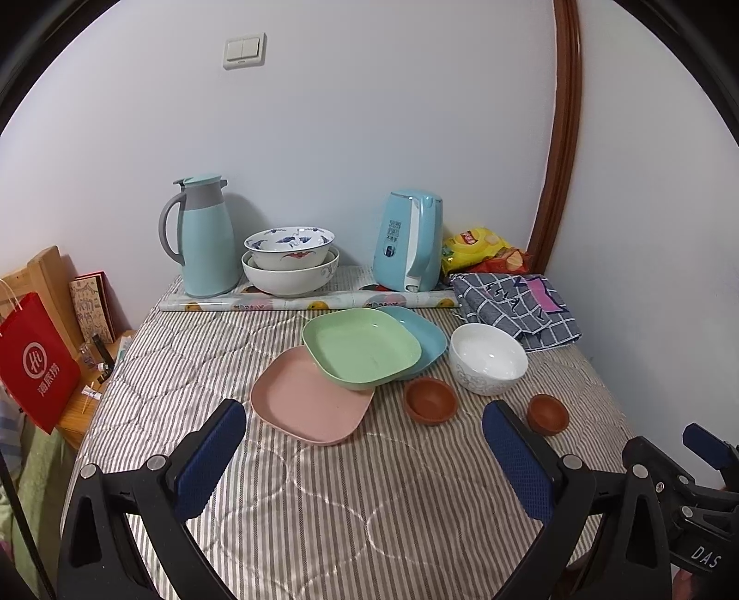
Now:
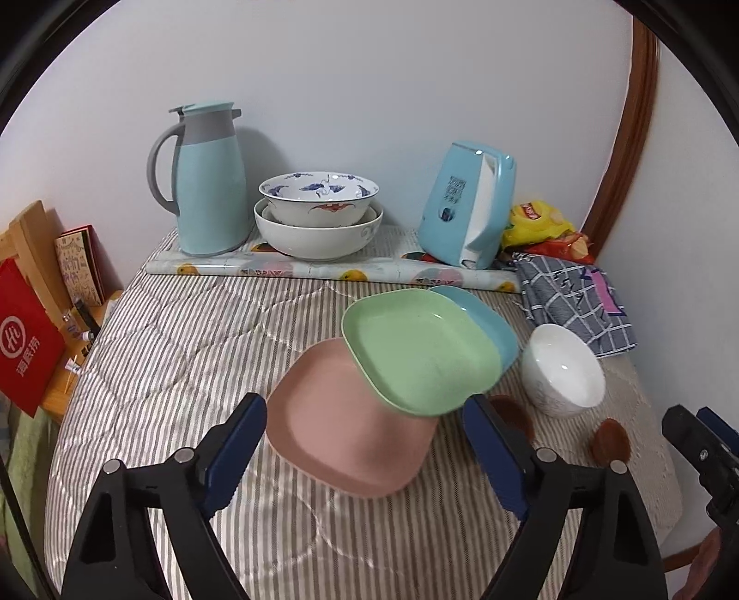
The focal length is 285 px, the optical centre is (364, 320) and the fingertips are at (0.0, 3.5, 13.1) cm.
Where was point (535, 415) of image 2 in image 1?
[467, 395]
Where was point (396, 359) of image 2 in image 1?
[344, 355]
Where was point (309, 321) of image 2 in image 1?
[285, 338]
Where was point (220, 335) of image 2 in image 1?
[220, 351]
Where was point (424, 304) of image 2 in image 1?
[365, 318]
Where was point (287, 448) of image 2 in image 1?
[268, 418]
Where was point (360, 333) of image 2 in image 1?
[317, 341]
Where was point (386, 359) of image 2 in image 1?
[336, 356]
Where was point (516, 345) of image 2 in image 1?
[445, 343]
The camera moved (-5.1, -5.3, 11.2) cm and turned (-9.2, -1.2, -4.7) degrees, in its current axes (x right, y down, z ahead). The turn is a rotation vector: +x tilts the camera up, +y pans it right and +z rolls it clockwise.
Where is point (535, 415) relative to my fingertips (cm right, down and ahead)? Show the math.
In image 1: (467, 395)
Lens distortion: too large to triangulate
Depth by eye ≈ 27.7 cm
Right of the camera ≈ 20.0 cm
Down from the camera ≈ 11.1 cm
Offset = (right, down, depth) − fingertips = (20.0, 11.1, 27.7) − (0.0, 3.5, 13.1) = (20.0, 7.6, 14.6) cm
If I closed now, would that point be between the fingertips? no
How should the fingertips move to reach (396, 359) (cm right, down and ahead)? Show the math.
In image 1: (344, 355)
Lens distortion: small
Without the rotation = (344, 355) rotated by (9.2, 1.2, 4.7) degrees = (349, 308)
Shift in y = 308 − 359 = -51 px
Pixels from centre = 308 − 320 = -12 px
Depth = (focal length × move down − pixels from centre × move ahead) / shift = (285 × (-5.3) − (-12) × 11.2) / (-51) = (-1510.5 − (-134.4)) / (-51) = -1376.1 / (-51) = 27.0 cm
Right of the camera = (x − centre x) × depth / focal length = (396 − 364) × 27.0 / 285 = 3.0 cm
Down from the camera = (y − centre y) × depth / focal length = (359 − 320) × 27.0 / 285 = 3.7 cm
Offset = (right, down, depth) − fingertips = (3.0, 3.7, 27.0) − (0.0, 3.5, 13.1) = (3.0, 0.2, 13.9) cm
If I closed now, would that point be between the fingertips? no
